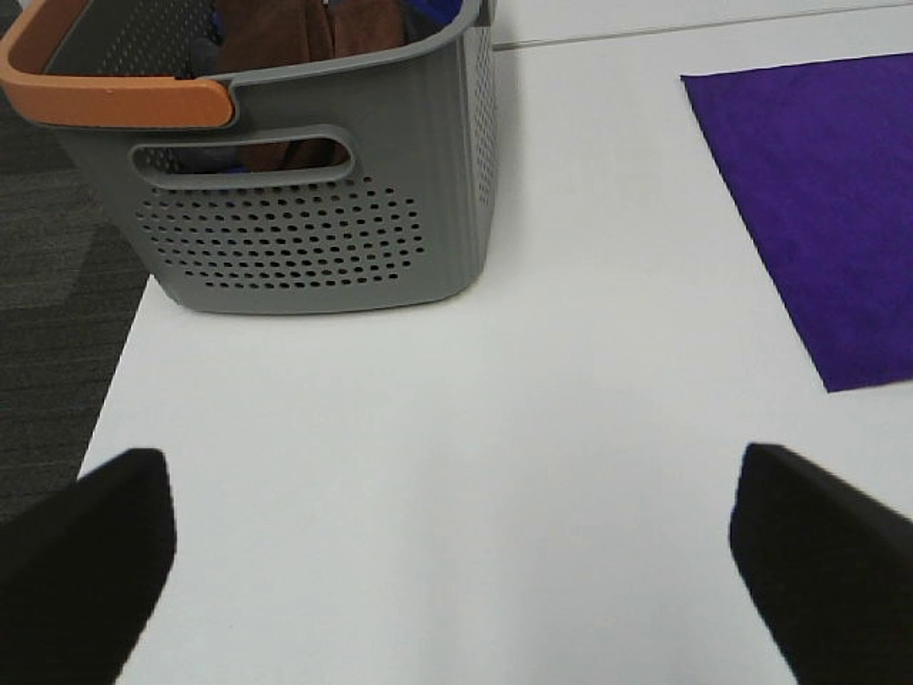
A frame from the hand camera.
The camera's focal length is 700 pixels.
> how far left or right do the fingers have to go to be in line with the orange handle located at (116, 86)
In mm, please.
left: 159 millimetres
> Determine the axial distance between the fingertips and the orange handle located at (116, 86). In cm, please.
around 26.0 centimetres
